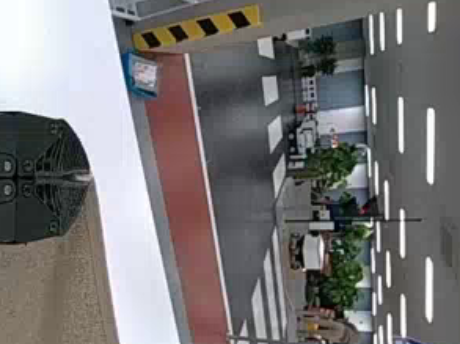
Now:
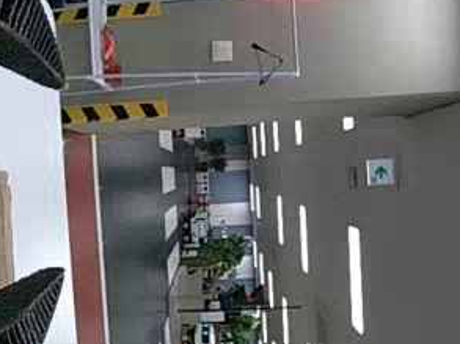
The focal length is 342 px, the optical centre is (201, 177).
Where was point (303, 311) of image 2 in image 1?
[424, 224]
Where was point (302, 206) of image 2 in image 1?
[430, 109]
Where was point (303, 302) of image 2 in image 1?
[425, 215]
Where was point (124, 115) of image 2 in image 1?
[213, 29]
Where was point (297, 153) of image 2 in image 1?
[428, 43]
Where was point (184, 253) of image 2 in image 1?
[290, 165]
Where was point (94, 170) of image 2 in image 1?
[191, 91]
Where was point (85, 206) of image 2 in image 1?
[185, 128]
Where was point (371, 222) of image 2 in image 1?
out of view
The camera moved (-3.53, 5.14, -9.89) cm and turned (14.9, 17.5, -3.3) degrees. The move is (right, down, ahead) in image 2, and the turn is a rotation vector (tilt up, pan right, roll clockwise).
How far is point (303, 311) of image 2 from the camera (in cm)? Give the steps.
In image 1: (424, 224)
Lens distortion: small
Without the rotation = (424, 224) rotated by (-14.9, -17.5, 3.3) degrees = (301, 317)
Parallax in y = 317 − 311 = 6 px, too small to triangulate
Estimated depth ≈ 672.4 cm
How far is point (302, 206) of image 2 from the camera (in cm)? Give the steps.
In image 1: (430, 109)
Lens distortion: small
Without the rotation = (430, 109) rotated by (-14.9, -17.5, 3.3) degrees = (300, 211)
Parallax in y = 211 − 206 = 5 px, too small to triangulate
Estimated depth ≈ 650.4 cm
